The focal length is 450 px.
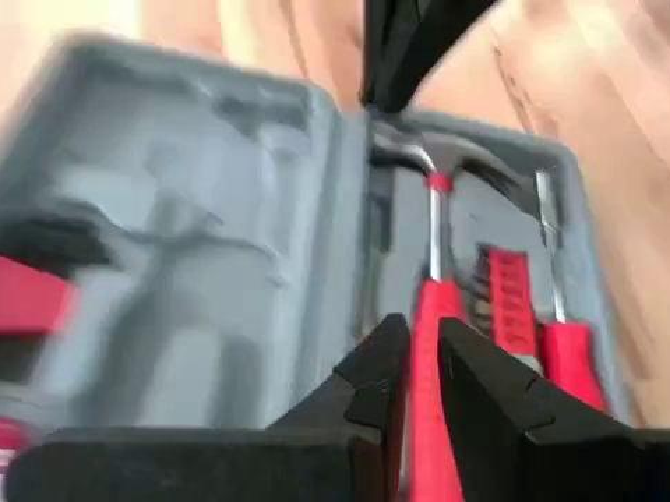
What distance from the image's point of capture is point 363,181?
197mm

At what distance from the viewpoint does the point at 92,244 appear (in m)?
0.18

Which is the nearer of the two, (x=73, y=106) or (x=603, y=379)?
(x=603, y=379)

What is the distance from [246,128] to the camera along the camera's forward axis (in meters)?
0.23

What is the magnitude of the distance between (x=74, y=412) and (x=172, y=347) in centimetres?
3.4

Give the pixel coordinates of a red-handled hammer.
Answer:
[436,321]

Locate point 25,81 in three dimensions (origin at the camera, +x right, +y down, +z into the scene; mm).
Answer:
(-144, -79, 226)

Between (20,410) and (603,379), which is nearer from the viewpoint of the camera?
(20,410)

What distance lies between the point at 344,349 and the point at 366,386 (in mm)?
95

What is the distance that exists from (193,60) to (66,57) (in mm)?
54

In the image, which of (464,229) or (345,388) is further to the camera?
(464,229)

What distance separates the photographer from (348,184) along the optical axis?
197 millimetres

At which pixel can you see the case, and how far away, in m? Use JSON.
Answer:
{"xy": [210, 209], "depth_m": 0.200}

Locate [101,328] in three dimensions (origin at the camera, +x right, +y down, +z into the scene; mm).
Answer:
(-78, 26, 159)

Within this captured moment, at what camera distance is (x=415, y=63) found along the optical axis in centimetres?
15.9

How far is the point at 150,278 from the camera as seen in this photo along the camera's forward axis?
0.18 m

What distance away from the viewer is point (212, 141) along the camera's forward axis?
0.722 ft

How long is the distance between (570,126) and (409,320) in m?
0.19

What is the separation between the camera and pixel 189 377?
0.531 ft
